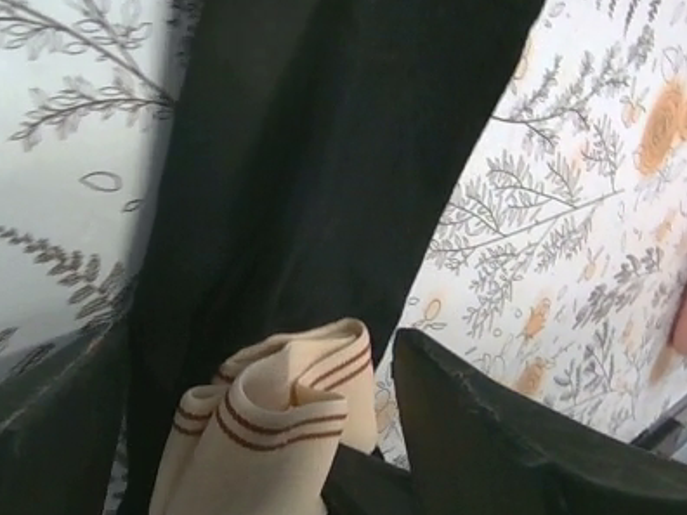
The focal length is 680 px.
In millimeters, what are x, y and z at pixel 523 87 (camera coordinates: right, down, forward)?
(61, -58, 240)

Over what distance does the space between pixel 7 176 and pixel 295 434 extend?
8.1 centimetres

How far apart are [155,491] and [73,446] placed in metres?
0.043

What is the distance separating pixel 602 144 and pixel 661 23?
58 millimetres

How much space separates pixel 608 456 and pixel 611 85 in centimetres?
24.2

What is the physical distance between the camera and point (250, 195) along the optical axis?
15.4 cm

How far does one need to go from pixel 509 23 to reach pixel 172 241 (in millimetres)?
117

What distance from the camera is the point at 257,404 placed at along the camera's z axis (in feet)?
0.483

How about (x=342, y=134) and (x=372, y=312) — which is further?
(x=372, y=312)

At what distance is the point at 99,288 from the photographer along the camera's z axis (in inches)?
5.52

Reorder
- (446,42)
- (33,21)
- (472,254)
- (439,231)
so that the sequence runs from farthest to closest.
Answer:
(472,254) > (439,231) > (446,42) > (33,21)

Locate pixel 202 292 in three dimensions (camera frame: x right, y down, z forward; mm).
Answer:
(-32, 8, 154)

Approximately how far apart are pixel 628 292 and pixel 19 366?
348 millimetres

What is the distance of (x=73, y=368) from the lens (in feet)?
0.358

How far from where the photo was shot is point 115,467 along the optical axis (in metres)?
0.159

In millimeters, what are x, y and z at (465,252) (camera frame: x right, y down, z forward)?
(43, -2, 250)

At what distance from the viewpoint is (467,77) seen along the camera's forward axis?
196 mm

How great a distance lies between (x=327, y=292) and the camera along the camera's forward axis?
0.183 metres

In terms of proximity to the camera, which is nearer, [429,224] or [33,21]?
[33,21]

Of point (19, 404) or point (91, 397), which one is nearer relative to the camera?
point (19, 404)

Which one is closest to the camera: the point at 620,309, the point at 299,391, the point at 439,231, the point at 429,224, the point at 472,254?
the point at 299,391

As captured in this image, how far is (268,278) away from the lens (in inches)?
6.31

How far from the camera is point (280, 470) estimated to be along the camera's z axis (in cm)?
15.1
